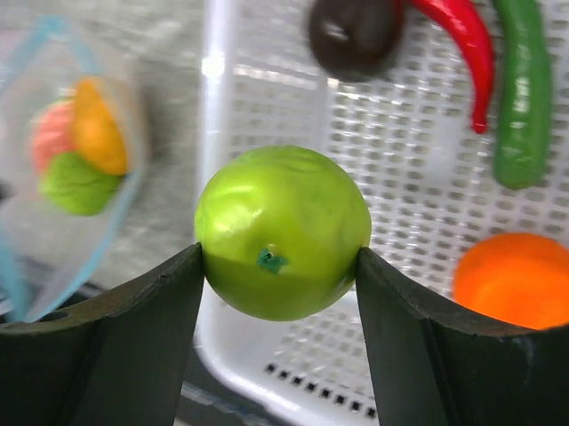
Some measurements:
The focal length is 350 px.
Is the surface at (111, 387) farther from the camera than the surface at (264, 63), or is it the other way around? surface at (264, 63)
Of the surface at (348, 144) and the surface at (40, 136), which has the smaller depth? surface at (348, 144)
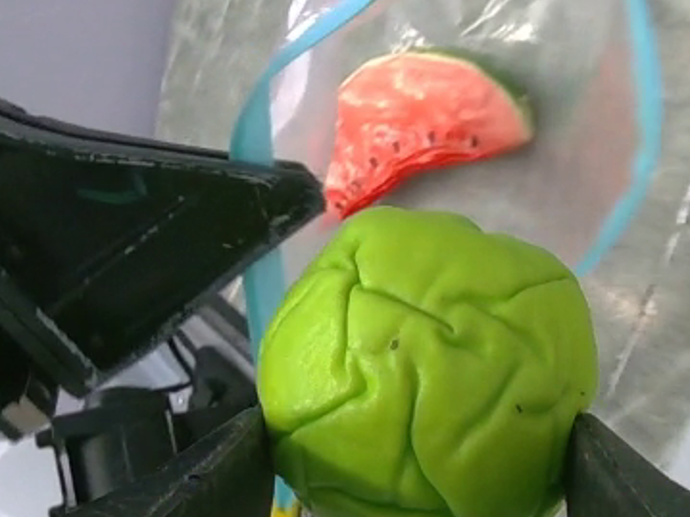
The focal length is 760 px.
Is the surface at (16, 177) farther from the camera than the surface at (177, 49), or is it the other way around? surface at (177, 49)
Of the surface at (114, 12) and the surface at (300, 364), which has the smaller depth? surface at (300, 364)
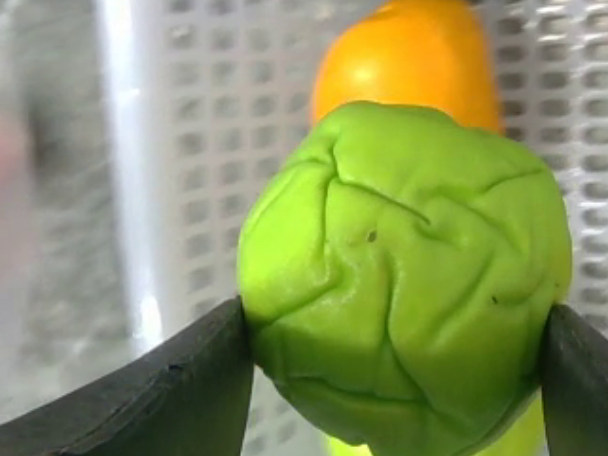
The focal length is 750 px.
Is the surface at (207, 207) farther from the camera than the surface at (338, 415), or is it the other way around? surface at (207, 207)
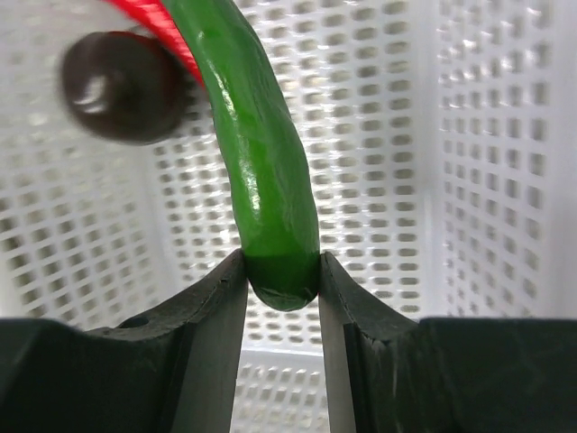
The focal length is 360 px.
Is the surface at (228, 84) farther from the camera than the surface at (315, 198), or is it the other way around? surface at (315, 198)
